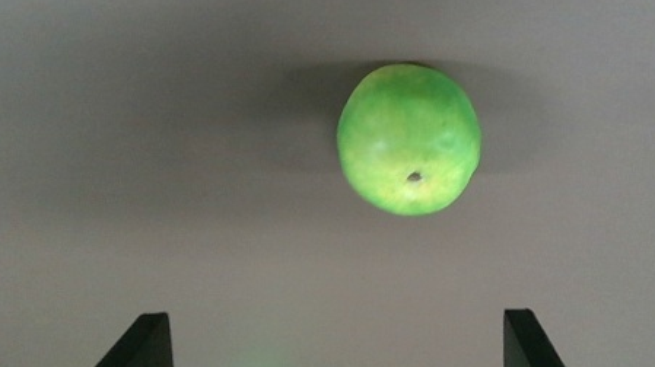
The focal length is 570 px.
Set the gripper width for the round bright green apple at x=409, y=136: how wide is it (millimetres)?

Around 77 millimetres across.

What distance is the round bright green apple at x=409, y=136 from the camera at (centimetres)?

It's about 28.7 centimetres away.

